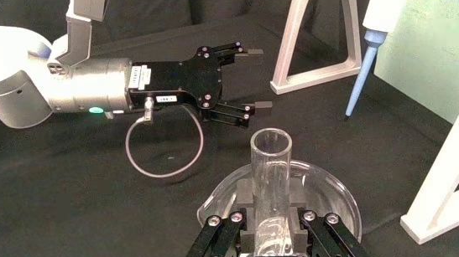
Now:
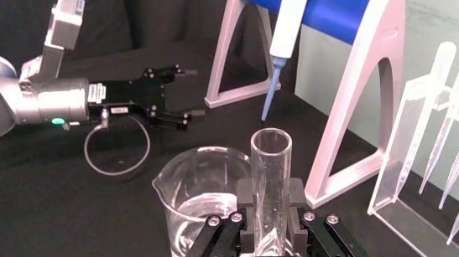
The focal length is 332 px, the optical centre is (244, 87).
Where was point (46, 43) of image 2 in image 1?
[69, 14]
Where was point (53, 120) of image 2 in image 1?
[90, 110]
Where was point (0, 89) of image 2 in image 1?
[28, 72]
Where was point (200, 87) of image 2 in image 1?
[266, 69]
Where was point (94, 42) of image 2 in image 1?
[151, 17]
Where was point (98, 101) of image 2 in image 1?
[141, 88]
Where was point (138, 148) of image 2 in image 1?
[191, 142]
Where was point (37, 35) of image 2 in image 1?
hidden
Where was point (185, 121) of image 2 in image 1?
[246, 115]
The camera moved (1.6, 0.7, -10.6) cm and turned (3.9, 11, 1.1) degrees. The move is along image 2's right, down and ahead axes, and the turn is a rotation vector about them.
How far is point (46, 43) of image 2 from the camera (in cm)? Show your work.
In image 1: (69, 14)
Lens distortion: small
Without the rotation = (69, 14) rotated by (-3.9, -11, -1.1) degrees = (-21, 34)
Shift in x = -21 - 46 = -67 px
Pixels from centre = -21 - 244 = -265 px
Depth = (focal length × move right - pixels from centre × move ahead) / shift = (332 × 1.6 - (-265) × (-10.6)) / (-67) = (531.2 - 2809) / (-67) = -2277.8 / (-67) = 34.0 cm
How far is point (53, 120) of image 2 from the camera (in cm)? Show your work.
In image 1: (90, 110)
Lens distortion: small
Without the rotation = (90, 110) rotated by (-3.9, -11, -1.1) degrees = (3, 141)
Shift in x = 3 - 53 = -50 px
Pixels from centre = 3 - 244 = -241 px
Depth = (focal length × move right - pixels from centre × move ahead) / shift = (332 × 1.6 - (-241) × (-10.6)) / (-50) = (531.2 - 2554.6) / (-50) = -2023.4 / (-50) = 40.5 cm
